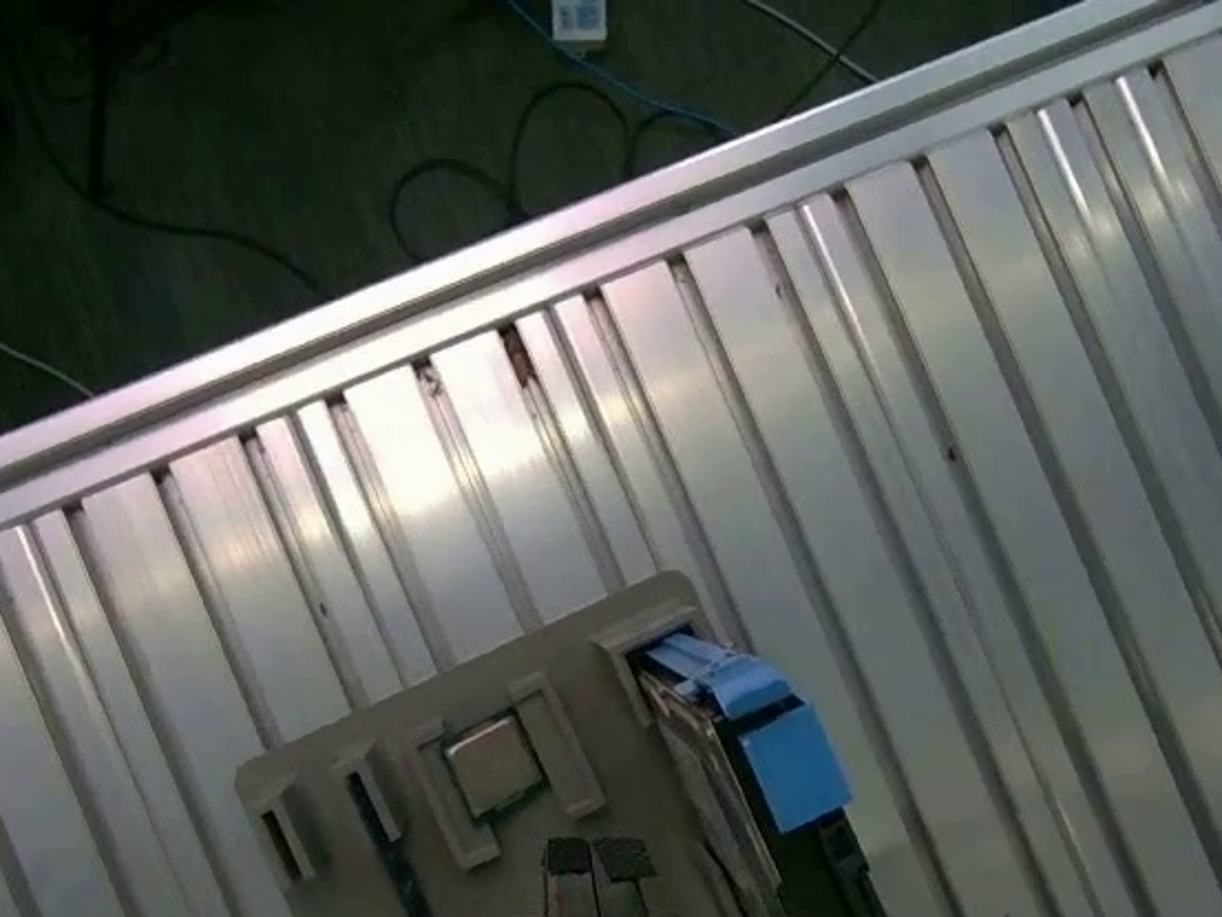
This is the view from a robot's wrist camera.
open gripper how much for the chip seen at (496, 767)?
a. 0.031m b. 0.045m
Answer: a
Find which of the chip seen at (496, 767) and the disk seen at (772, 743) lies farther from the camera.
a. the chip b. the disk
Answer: a
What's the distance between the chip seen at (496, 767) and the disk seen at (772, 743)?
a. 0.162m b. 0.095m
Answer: a
